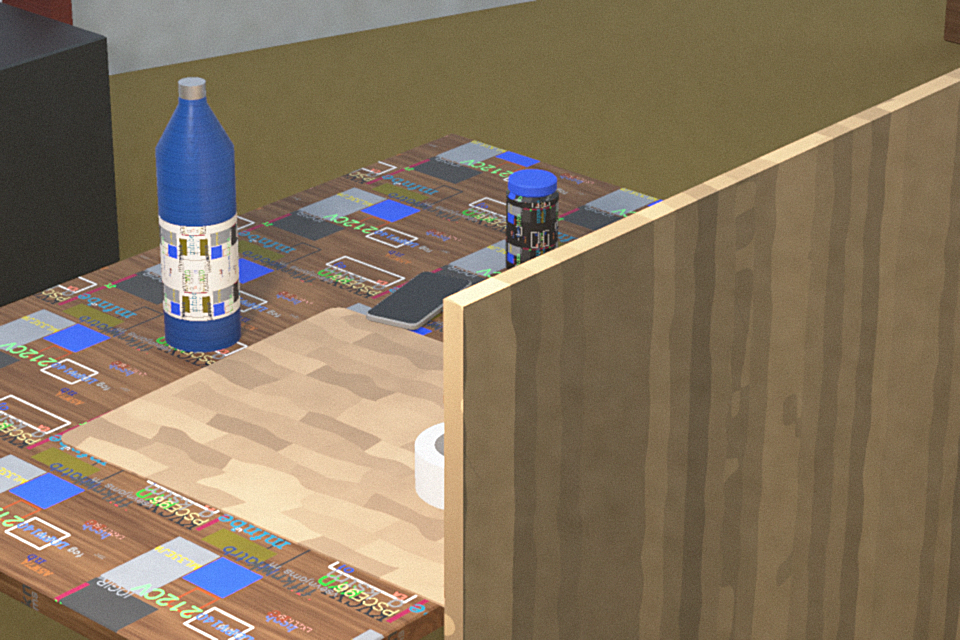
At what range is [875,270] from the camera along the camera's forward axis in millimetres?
2424

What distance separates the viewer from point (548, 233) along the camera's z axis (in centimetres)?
316.8

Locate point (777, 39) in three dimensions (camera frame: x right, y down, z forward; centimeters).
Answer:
(68.5, -64.6, 604.2)

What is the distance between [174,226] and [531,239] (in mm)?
463

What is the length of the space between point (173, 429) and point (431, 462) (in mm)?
329

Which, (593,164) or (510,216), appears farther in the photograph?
(593,164)

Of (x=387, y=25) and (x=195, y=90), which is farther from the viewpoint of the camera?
(x=387, y=25)

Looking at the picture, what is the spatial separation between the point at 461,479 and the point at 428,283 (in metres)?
1.128

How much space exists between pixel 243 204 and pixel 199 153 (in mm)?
2214

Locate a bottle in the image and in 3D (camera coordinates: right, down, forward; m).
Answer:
(198,226), at (-0.315, -0.104, 2.932)

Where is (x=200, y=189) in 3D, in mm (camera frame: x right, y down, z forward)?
(-310, -145, 2914)

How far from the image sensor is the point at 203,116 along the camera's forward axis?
2907 millimetres

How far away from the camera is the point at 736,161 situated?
5331mm

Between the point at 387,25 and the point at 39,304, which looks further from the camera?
the point at 387,25

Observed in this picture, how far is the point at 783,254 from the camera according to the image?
2295 mm

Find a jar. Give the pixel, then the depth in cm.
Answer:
(531, 216), 315.2 cm

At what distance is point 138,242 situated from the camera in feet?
16.193

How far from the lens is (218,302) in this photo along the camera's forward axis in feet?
9.770

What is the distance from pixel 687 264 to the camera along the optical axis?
2.186m
